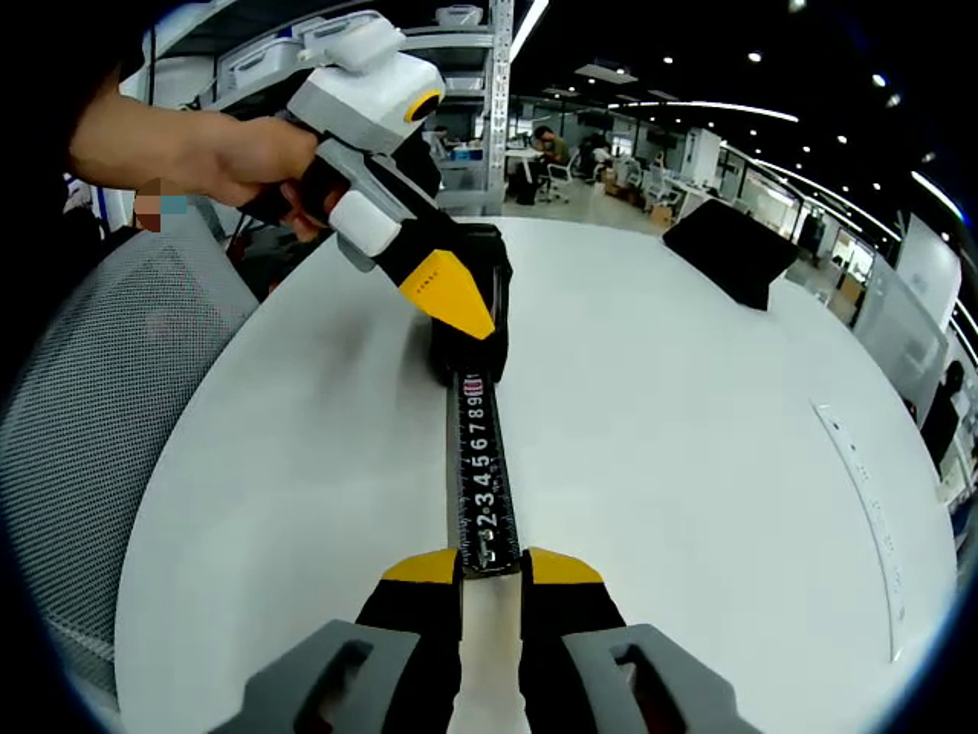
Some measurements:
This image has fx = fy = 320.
What does the tape measure located at (x=486, y=520) measure across in cm? Just the number.
2.3

What is the distance between the camera and the tape measure located at (x=486, y=520) in cm? Just the number.
11.9

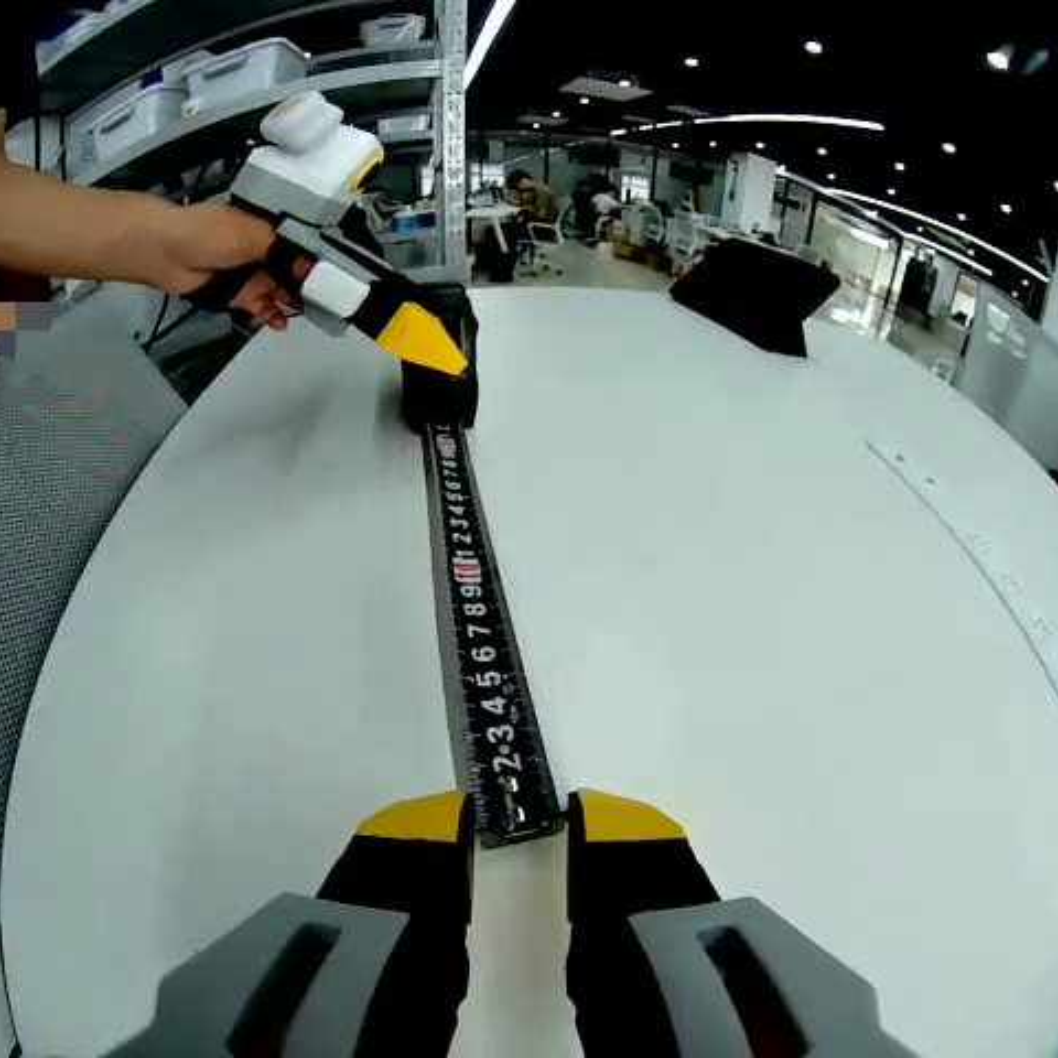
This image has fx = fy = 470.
What is the distance between the camera and the tape measure in cm? Just the number.
11.9

